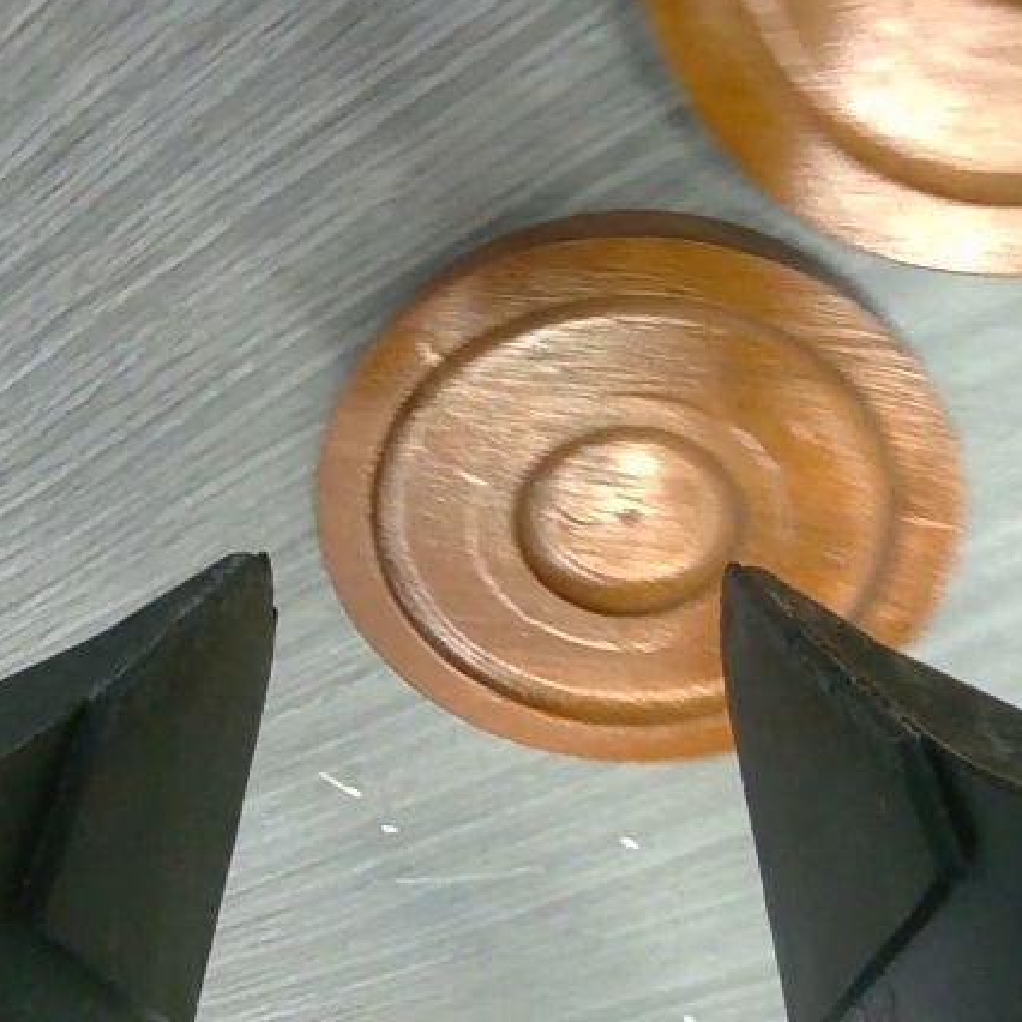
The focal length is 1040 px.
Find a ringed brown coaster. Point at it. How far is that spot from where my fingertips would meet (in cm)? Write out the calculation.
Where the fingertips would meet: pixel (493, 577), depth: about 14.9 cm
Ringed brown coaster: pixel (634, 416), depth: about 16.9 cm
Ahead = object depth - fingertip depth = 16.9 - 14.9 = 2.0 cm
Right of the fingertips: about 2.3 cm
Down from the fingertips: about -2.4 cm
Total distance = sqrt(ahead^2 + right^2 + down^2) = sqrt(2.0^2 + 2.3^2 + (-2.4)^2) = 3.9 cm
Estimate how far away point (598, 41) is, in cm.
14.7
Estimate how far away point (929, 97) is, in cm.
13.8
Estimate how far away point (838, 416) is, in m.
0.164
